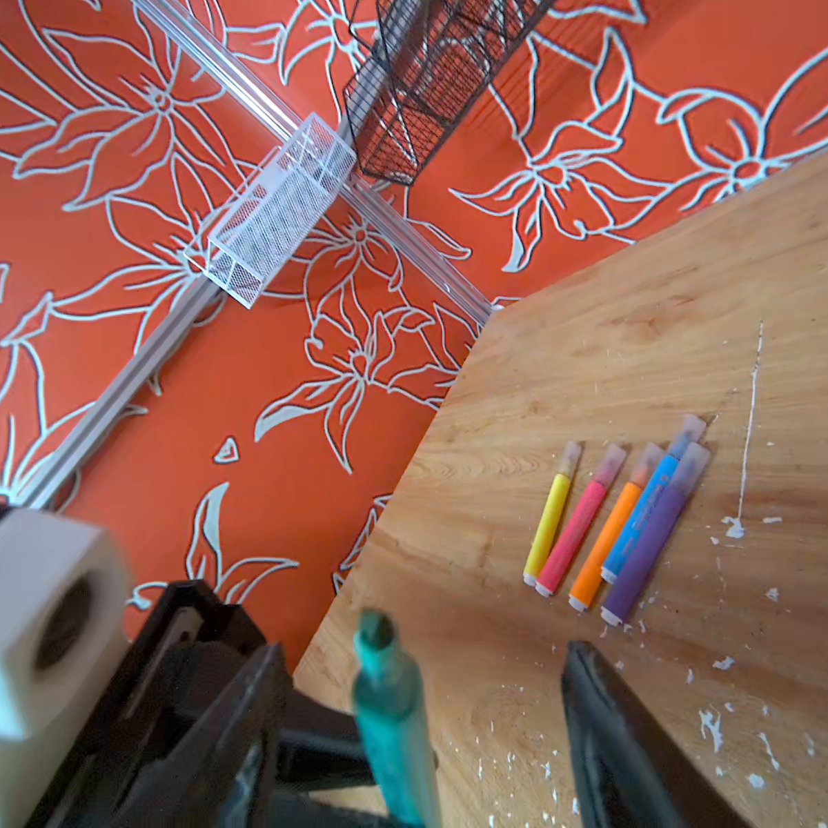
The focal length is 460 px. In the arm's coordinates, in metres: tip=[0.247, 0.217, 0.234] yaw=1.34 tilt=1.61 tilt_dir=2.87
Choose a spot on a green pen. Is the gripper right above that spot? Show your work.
Green pen: pixel (395, 717)
Spot straight below the gripper: below the image
Error right in the image ≈ -0.004 m
Error up in the image ≈ -0.009 m (measured parallel to the ground, though from here the point appears above the landing spot)
Image right, in the arm's axes = (cos(yaw), sin(yaw)) = (cos(1.34), sin(1.34)) = (0.229, 0.973)
Image up, in the arm's axes = (-sin(yaw), cos(yaw)) = (-0.973, 0.229)
Move = error right × image right + error up × image up = -0.004 × (0.229, 0.973) + (-0.009) × (-0.973, 0.229) = (0.008, -0.006) m
New position = tip + move = (0.247, 0.217) + (0.008, -0.006) = (0.255, 0.211) m
Distance to move = √(0.008² + (-0.006)²) = 0.010 m
Lined up (within 0.02 m)? 0.010 < 0.02, so yes
